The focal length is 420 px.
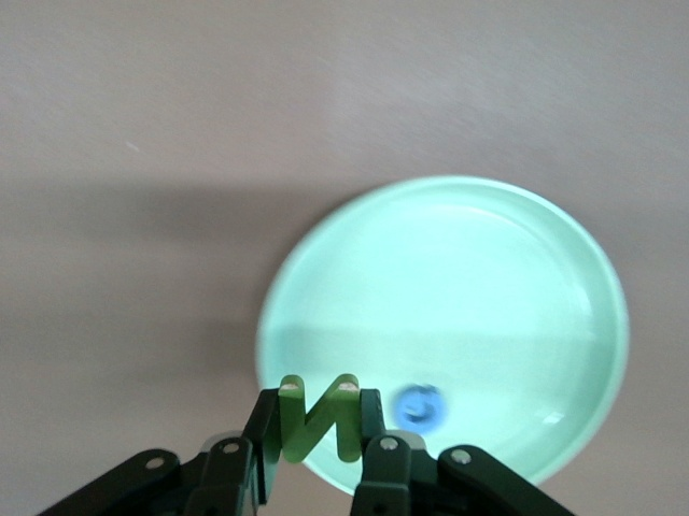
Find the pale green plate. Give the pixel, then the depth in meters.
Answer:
[507, 269], 0.235 meters

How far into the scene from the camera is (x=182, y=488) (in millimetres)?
106

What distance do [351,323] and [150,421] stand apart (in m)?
0.14

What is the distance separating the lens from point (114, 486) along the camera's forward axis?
3.90 inches

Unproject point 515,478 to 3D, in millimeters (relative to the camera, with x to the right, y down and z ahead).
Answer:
(40, 53, 99)

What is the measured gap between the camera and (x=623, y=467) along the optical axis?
275 mm

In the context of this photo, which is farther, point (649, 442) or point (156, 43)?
point (649, 442)

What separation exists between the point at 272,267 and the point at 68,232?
0.11 meters

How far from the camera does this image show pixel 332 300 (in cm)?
23.6

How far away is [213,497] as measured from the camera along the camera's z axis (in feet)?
0.29

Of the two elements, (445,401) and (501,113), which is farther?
(445,401)

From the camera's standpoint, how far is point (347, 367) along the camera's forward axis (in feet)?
0.81

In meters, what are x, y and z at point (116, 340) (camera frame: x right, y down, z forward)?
(-0.135, 0.047, 0.243)

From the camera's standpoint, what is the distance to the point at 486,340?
245mm

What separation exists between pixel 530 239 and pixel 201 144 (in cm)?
18.4

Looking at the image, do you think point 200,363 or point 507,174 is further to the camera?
point 200,363

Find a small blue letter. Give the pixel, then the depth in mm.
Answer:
[417, 407], 249 mm

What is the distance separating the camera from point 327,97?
215 mm

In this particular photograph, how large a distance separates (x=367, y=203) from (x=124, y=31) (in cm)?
14.8
